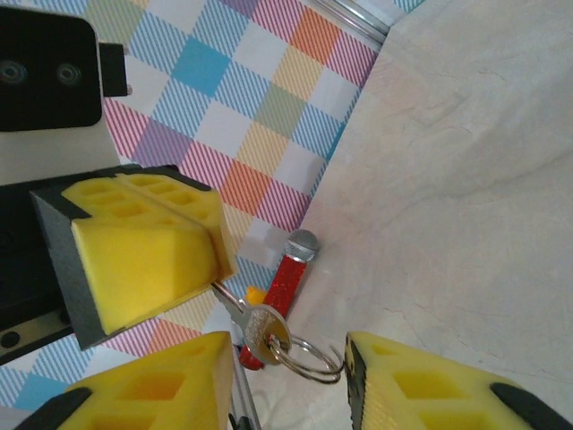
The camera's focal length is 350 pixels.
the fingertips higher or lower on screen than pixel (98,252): lower
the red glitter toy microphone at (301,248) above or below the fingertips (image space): above
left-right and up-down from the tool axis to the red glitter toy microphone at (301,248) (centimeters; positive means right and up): 2, -20
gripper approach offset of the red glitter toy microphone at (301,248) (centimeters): 38
